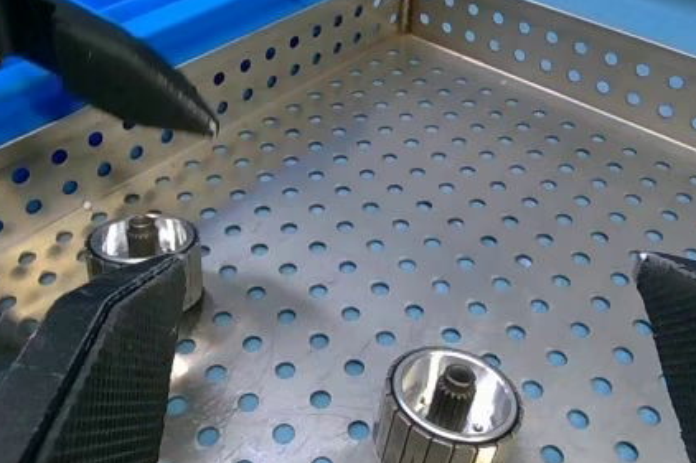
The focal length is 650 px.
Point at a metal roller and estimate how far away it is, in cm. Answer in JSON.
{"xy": [451, 412], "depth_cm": 16.2}
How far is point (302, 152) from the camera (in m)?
0.284
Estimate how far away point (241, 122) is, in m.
0.299
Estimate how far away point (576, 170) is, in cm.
27.2
